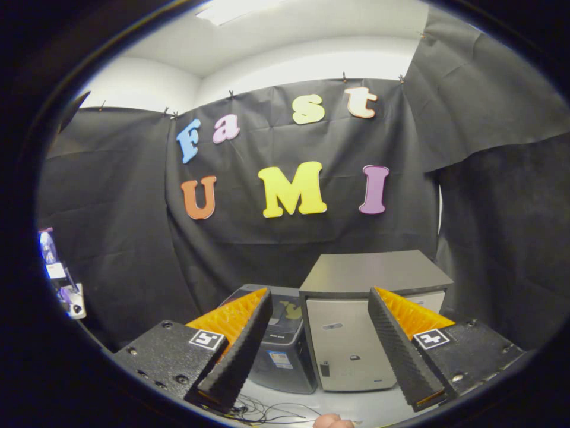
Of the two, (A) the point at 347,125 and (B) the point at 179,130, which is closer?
(A) the point at 347,125

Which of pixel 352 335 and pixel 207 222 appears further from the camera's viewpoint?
pixel 207 222

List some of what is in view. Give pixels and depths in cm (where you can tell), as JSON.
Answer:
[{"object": "white table", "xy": [352, 405]}, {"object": "grey cabinet", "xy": [364, 321], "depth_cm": 29.5}, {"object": "dark washing machine", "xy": [284, 351], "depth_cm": 46.6}]

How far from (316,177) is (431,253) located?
72.7 cm

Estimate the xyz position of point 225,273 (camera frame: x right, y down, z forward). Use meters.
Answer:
(-0.386, 0.415, 1.111)

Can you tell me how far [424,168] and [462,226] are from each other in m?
0.381

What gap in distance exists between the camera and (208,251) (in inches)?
44.39

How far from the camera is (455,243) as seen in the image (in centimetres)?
60.5

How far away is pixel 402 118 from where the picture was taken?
0.753m

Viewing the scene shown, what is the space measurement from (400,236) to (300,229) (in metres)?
0.506

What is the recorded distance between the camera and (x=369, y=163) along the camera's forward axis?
83.9cm

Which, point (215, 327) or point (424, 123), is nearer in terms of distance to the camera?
point (215, 327)

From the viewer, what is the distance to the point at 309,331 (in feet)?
1.098

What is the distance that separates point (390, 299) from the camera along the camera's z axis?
0.372 ft

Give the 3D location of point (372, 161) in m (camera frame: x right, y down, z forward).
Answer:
(0.417, -0.301, 0.832)

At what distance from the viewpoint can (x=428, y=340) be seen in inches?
1.93

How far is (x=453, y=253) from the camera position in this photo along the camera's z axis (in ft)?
1.995

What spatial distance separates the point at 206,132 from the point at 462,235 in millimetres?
1554
